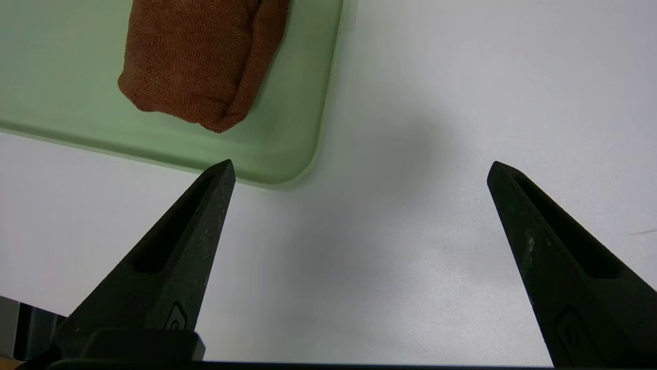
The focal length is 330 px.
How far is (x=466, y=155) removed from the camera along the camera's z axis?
204 millimetres

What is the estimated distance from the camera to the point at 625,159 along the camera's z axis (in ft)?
0.618

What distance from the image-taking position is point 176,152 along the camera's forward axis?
9.46 inches

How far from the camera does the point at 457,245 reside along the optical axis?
0.684 feet

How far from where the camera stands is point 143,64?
0.173m

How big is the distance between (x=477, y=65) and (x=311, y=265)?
0.540 ft

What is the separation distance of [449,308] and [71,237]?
291mm

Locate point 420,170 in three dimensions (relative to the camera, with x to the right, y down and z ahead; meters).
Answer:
(0.056, -0.010, 0.210)

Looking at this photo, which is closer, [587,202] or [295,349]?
[587,202]

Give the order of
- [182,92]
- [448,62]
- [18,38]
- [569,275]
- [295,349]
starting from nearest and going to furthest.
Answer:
[569,275], [182,92], [448,62], [295,349], [18,38]

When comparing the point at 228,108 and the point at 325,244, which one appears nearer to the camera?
the point at 228,108

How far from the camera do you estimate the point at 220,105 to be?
0.187 meters

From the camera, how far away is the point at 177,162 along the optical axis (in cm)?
24.1

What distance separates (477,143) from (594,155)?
65 millimetres

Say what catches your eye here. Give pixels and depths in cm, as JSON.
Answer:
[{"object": "towel", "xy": [200, 55], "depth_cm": 17.3}]

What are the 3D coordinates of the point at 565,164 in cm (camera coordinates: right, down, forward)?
(13.8, -1.3, 19.4)

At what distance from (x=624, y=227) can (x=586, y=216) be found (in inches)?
0.82

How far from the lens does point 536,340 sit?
20.2 cm
